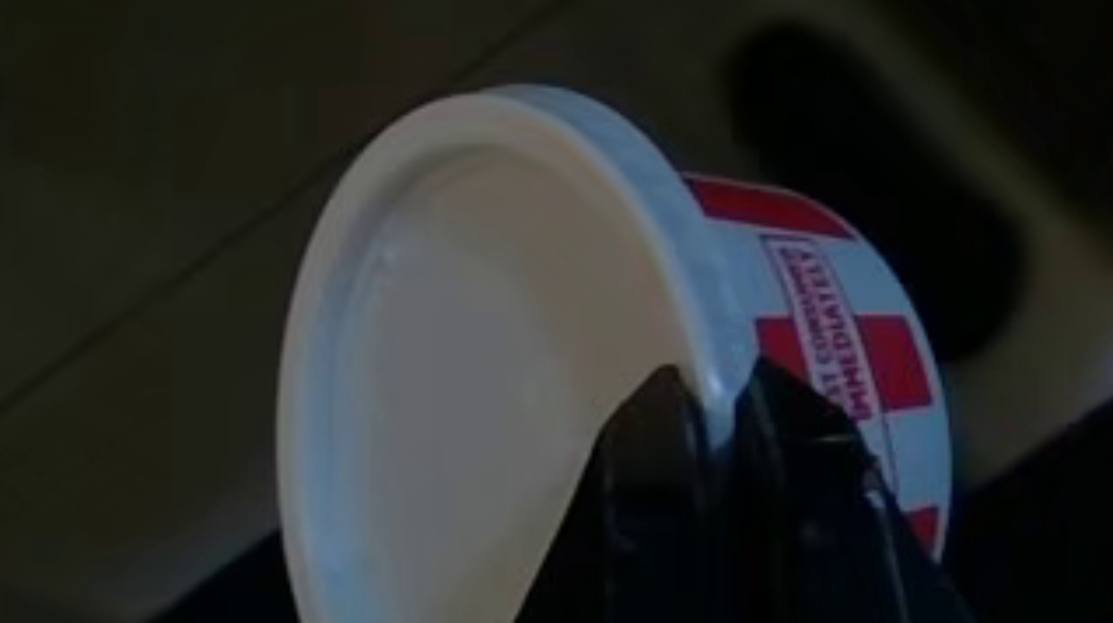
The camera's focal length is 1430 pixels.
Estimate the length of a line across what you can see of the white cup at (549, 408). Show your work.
Real size ≈ 7.6 cm
Edge pixels: (289, 564), (851, 229)
Size in pixels = sqrt((851 - 289)^2 + (564 - 229)^2) = 654 px
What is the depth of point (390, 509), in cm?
15.8
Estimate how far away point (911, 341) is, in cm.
14.6
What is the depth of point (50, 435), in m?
0.790
